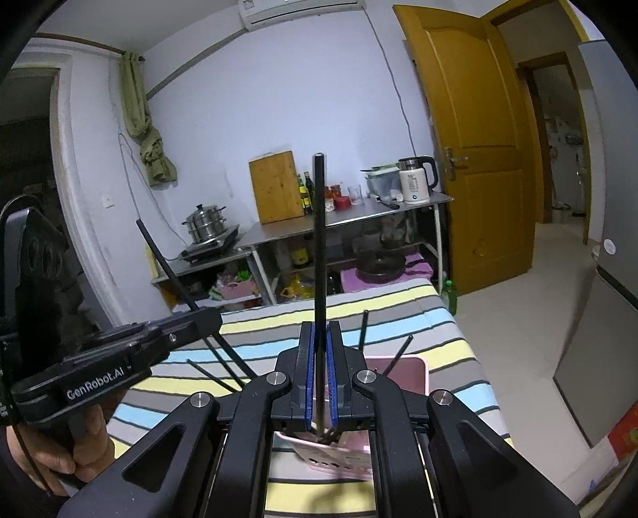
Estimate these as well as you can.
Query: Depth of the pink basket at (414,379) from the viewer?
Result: 0.23m from the camera.
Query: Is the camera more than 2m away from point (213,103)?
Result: No.
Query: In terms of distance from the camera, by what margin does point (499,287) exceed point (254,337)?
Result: I'd say 0.86m.
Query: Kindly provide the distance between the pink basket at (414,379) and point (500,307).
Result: roughly 1.50m
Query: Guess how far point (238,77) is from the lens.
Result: Maybe 1.24m.
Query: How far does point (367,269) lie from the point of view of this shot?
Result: Point (367,269) sits about 1.39m away.
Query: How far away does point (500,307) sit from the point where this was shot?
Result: Around 1.25m.
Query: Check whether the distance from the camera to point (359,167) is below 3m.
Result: Yes.
